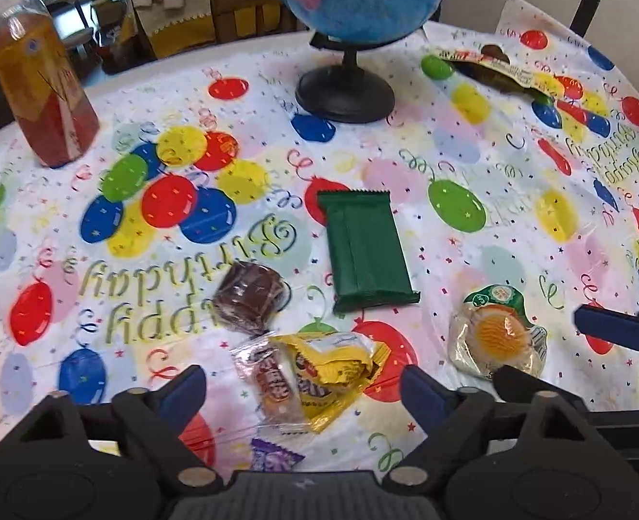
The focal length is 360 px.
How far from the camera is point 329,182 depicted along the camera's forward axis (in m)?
0.27

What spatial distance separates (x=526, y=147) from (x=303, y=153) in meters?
0.21

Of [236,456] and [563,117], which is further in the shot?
[563,117]

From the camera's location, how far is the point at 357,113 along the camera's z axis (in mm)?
309

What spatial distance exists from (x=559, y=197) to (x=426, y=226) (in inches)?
5.50

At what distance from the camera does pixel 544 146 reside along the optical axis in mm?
312

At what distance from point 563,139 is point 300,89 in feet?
0.99

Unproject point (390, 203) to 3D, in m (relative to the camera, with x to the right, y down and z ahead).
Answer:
(0.053, -0.042, 0.264)

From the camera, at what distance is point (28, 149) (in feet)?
0.95

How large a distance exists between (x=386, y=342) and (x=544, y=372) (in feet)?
0.38

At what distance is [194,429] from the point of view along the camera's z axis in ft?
0.57

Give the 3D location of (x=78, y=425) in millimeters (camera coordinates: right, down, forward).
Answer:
(-59, 40, 67)

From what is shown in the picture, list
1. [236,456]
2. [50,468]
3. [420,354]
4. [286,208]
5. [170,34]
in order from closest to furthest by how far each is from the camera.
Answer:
[50,468] → [236,456] → [420,354] → [286,208] → [170,34]

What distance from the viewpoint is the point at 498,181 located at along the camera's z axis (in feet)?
0.94

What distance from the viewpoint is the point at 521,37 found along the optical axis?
16.10 inches

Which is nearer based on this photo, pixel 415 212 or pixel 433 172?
pixel 415 212

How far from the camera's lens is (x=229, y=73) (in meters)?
0.35

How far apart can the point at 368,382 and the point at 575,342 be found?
6.47 inches

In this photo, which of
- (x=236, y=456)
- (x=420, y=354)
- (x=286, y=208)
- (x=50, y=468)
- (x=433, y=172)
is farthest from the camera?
(x=433, y=172)

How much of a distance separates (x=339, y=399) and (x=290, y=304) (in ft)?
0.21

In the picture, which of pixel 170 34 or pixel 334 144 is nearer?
pixel 334 144

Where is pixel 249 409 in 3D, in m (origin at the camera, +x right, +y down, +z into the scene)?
(-0.038, 0.082, 0.184)

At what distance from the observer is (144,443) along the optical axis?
6.5 cm
